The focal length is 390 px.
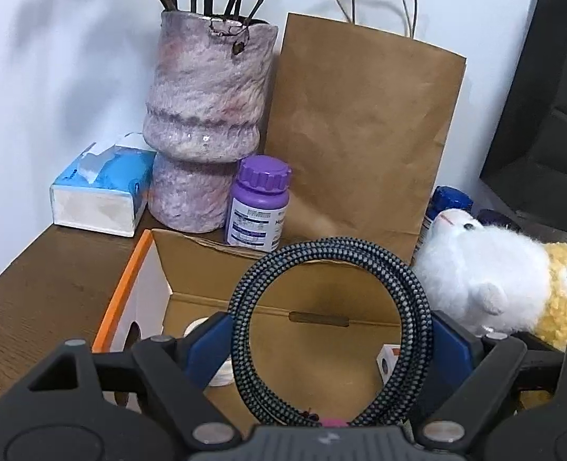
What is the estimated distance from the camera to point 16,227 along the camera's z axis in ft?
2.115

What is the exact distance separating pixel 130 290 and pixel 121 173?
0.208 m

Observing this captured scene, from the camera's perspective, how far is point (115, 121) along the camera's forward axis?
0.521 metres

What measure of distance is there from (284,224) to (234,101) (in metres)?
0.162

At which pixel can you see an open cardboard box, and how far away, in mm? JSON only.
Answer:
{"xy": [133, 286], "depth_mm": 264}

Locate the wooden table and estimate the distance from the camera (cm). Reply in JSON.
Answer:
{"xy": [38, 292], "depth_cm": 31.6}

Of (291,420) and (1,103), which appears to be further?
(1,103)

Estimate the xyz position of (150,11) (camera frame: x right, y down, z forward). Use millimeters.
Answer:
(-184, -284, 441)

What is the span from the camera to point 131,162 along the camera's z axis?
1.464ft

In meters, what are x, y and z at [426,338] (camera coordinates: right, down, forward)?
(0.049, 0.038, 0.127)

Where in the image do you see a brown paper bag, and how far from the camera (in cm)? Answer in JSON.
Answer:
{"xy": [365, 134], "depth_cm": 40.8}

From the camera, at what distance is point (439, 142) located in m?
0.416

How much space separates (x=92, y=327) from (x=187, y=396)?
27.6 cm

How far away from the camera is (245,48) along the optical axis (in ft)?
1.144

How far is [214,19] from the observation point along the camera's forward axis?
32.1 cm

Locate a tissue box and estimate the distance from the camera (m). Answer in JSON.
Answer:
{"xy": [101, 192], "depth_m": 0.388}

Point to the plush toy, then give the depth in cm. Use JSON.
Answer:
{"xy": [507, 286], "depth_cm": 14.2}

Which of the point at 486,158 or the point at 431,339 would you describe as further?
the point at 486,158

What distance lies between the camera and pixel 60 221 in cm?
40.0

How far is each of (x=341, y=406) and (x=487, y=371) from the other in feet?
0.779

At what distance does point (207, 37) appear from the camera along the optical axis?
33.0 centimetres

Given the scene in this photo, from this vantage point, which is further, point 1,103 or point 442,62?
point 1,103

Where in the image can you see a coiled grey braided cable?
(333, 251)
